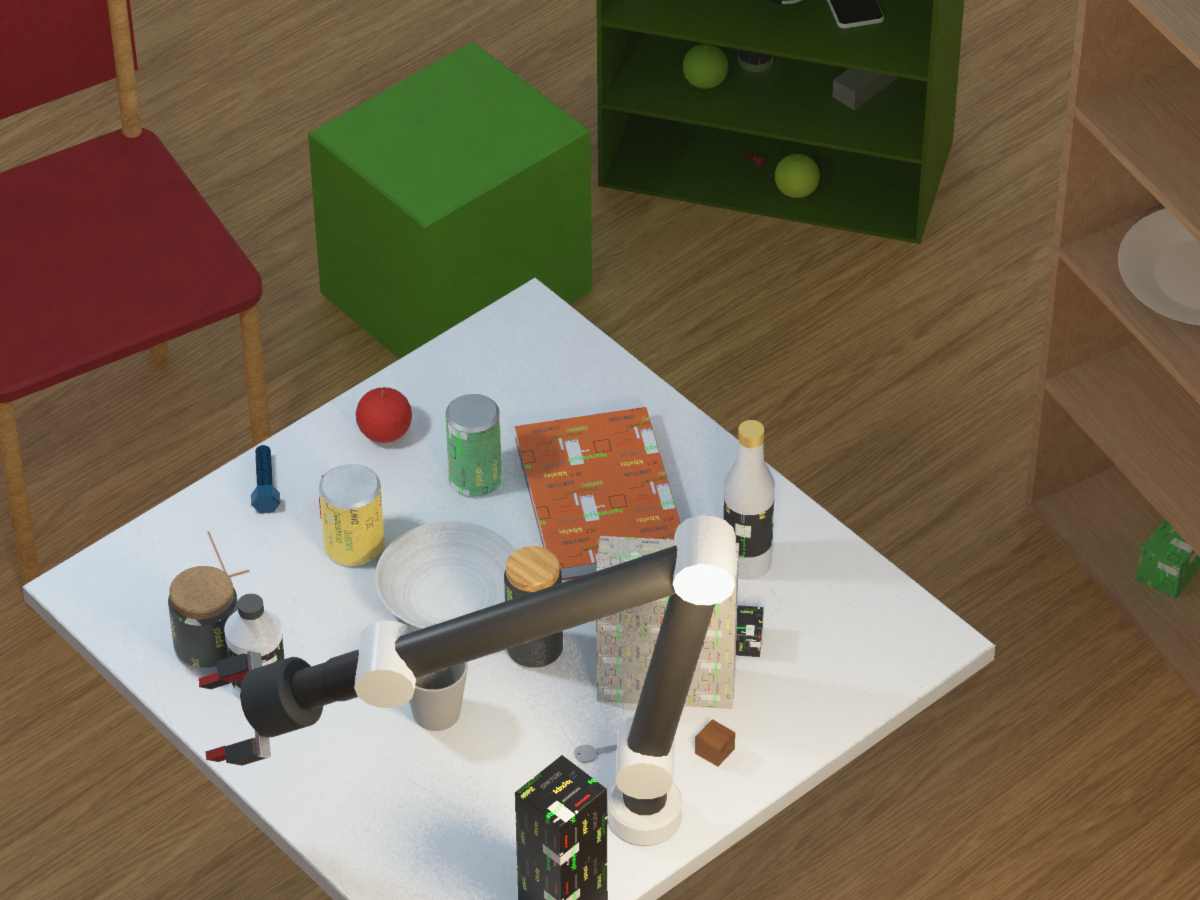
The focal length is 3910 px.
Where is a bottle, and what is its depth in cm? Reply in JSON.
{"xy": [751, 502], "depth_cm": 462.3}
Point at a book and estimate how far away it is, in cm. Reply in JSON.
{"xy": [595, 484], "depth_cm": 480.3}
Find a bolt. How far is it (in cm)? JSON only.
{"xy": [265, 488], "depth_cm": 478.8}
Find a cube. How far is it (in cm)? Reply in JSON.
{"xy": [715, 743], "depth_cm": 450.3}
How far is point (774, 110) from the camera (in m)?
6.194
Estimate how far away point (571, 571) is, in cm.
471.8
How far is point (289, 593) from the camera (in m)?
4.711
